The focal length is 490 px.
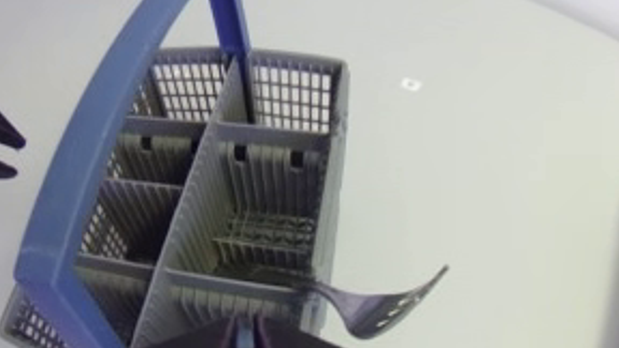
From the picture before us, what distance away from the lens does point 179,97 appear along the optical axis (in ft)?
1.127

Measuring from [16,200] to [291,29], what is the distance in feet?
1.122

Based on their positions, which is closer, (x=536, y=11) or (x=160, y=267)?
(x=160, y=267)

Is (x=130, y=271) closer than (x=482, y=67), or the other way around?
(x=130, y=271)

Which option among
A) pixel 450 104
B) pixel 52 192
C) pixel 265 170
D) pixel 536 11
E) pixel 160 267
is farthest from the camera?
pixel 536 11

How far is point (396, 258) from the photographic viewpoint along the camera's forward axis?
357 millimetres

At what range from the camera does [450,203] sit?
38.7cm

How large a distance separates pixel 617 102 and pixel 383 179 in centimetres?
30.8

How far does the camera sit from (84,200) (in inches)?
5.33

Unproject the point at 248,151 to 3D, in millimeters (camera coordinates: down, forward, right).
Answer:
(-14, 302, -38)

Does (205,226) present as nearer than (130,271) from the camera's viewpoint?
No

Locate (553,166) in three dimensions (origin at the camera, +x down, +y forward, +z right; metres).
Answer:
(-0.009, 0.412, 0.226)

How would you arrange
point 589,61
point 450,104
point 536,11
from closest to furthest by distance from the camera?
point 450,104, point 589,61, point 536,11

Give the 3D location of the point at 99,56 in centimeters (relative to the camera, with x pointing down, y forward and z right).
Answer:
(-13.8, 51.6, -23.8)

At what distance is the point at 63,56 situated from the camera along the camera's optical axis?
522 millimetres

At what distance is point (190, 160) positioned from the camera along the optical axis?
31.0cm

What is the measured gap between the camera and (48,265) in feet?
0.405

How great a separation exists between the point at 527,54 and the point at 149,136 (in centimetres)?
42.5

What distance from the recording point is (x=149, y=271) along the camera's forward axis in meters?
0.229

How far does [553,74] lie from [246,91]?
1.177 ft

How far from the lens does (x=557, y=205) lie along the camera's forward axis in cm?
38.5

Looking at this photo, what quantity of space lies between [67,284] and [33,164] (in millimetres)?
350

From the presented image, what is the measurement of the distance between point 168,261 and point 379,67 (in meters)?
0.334
